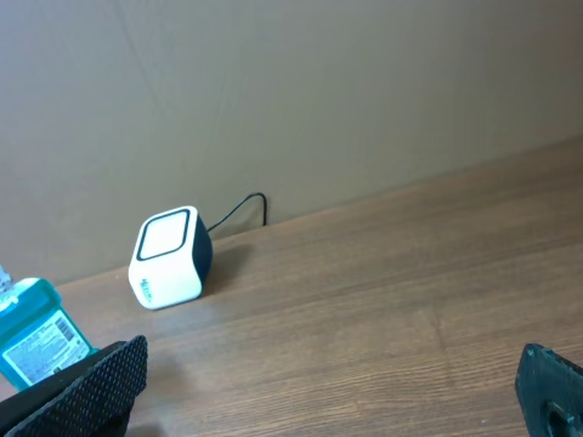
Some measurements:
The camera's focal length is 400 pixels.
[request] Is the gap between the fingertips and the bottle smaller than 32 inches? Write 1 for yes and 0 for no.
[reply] 1
